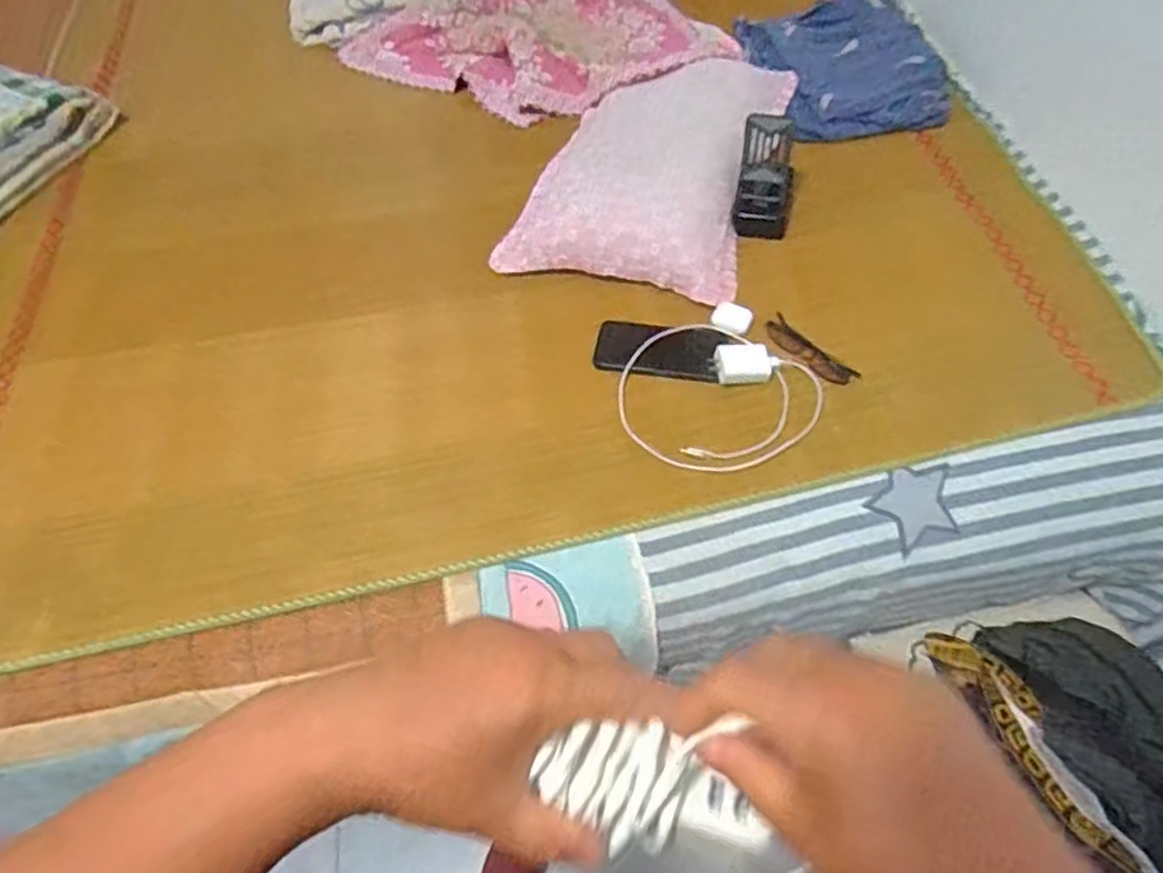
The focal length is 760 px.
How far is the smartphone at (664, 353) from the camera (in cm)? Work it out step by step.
Edges: (599, 326), (734, 341)
True size parallel to the image plane ~ 16.8 cm
Apparent size = sqrt((734 - 599)**2 + (341 - 326)**2) = 136 px
Distance from the camera = focal length * true size / apparent size = 760 * 16.8 / 136 = 93.9 cm
